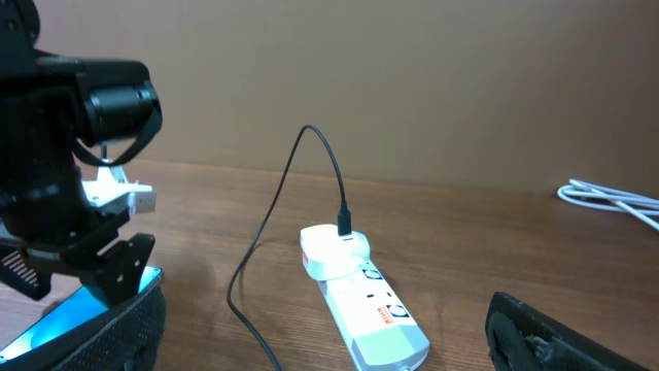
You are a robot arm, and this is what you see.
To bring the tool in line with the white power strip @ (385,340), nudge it right.
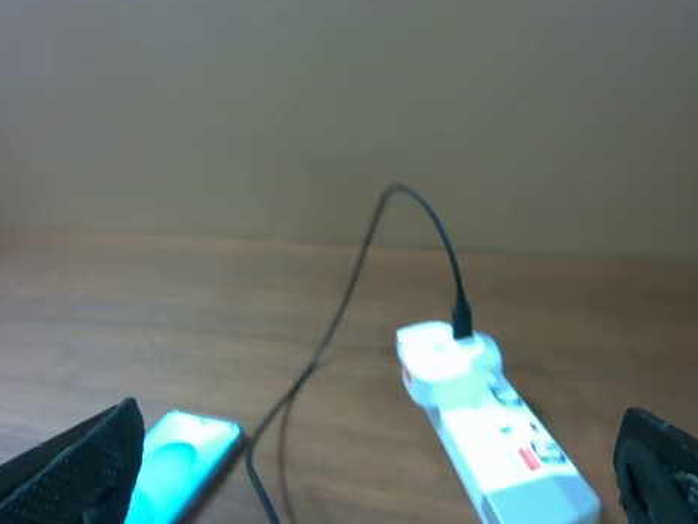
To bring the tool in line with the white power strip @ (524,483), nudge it right.
